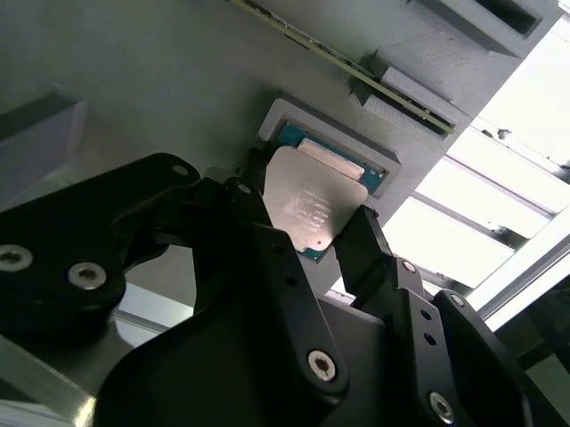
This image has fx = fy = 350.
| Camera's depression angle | 58 deg |
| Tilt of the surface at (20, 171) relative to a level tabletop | 89 deg |
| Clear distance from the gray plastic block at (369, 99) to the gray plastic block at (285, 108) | 1 centimetre |
